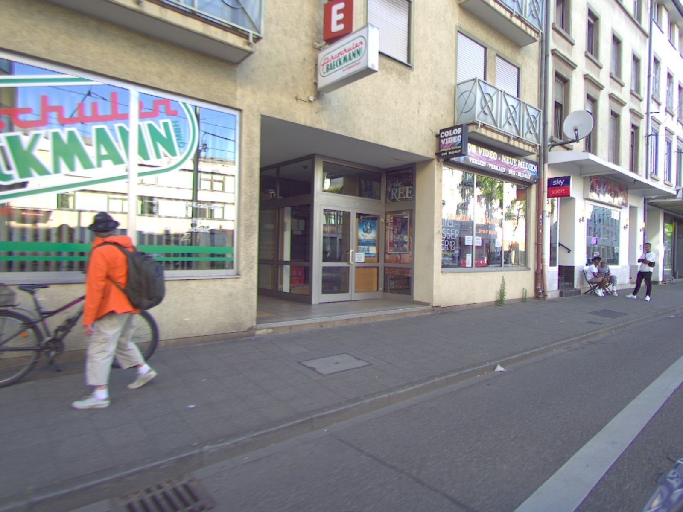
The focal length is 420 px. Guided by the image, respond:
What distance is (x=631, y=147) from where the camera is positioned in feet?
56.0

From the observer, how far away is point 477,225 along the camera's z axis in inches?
423

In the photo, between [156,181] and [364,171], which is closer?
[156,181]

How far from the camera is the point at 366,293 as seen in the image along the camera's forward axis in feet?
32.0

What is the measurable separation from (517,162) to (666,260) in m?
15.4

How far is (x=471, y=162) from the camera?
30.7ft

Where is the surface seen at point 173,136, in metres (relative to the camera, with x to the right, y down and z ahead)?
(-2.19, -1.50, 5.57)

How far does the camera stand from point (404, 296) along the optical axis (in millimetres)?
9623

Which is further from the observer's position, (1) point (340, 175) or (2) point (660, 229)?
(2) point (660, 229)

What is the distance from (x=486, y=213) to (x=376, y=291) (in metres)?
3.68

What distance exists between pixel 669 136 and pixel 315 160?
829 inches

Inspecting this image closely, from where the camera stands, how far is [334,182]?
1239cm

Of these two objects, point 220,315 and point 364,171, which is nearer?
point 220,315

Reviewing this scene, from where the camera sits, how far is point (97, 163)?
16.4 feet

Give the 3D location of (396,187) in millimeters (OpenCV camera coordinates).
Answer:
(1301, -1545, 9906)

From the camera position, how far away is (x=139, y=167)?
220 inches

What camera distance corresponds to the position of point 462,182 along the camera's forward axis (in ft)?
33.8

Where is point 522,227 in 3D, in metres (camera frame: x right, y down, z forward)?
(5.18, -0.78, 11.97)

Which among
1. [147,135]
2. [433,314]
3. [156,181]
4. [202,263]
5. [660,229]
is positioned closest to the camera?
[147,135]

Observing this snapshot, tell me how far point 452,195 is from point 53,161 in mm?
7975

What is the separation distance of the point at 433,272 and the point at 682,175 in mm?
21988

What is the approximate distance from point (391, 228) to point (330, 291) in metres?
2.42

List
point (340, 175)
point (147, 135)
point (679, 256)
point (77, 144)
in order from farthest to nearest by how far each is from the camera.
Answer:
point (679, 256), point (340, 175), point (147, 135), point (77, 144)
